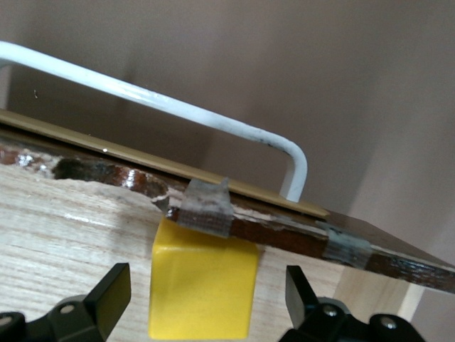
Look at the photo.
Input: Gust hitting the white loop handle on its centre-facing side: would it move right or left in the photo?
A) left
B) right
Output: A)
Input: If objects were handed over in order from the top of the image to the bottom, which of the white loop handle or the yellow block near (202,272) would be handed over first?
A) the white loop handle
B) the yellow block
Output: A)
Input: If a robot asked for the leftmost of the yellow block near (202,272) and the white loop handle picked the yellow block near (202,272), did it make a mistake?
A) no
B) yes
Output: B)
